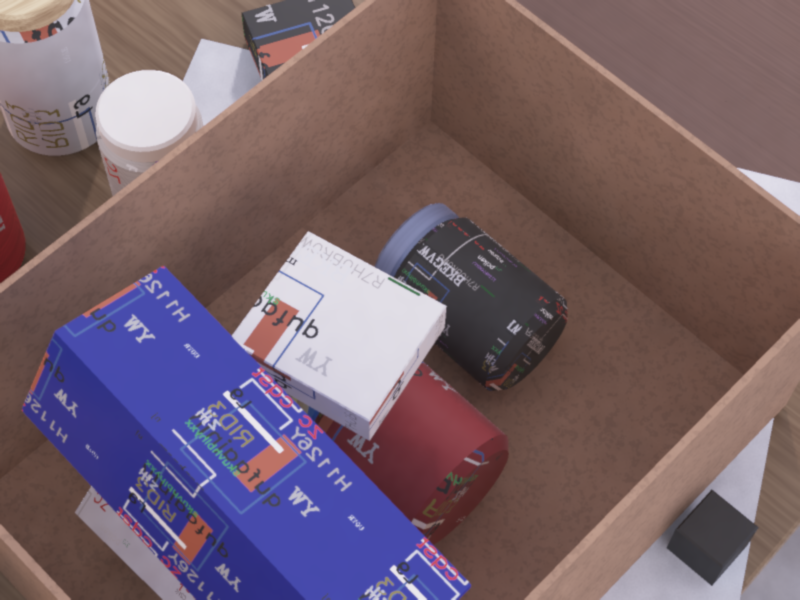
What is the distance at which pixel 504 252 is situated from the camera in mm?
906

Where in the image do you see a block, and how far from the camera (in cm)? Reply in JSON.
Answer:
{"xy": [711, 537], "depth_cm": 85.4}

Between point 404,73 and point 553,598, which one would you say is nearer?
point 553,598

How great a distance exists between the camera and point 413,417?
82.8 centimetres

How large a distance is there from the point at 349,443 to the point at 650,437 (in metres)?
0.195

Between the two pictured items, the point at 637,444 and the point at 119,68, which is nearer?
the point at 637,444

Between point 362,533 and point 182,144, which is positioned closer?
point 362,533

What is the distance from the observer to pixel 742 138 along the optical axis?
4.572 ft

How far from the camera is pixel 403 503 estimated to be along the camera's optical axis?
0.821m

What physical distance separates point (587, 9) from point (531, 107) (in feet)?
1.792

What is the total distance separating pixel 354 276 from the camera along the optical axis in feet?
2.650

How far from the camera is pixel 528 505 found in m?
0.894

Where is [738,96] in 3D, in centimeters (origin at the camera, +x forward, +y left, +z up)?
(135.7, -29.9, 18.0)

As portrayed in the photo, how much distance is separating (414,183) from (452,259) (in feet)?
0.400

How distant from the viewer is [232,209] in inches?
35.22

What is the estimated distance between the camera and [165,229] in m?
0.850

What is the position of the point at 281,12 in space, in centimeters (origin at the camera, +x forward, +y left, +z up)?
(103.4, 8.0, 19.3)

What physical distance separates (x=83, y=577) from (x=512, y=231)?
34.1 centimetres
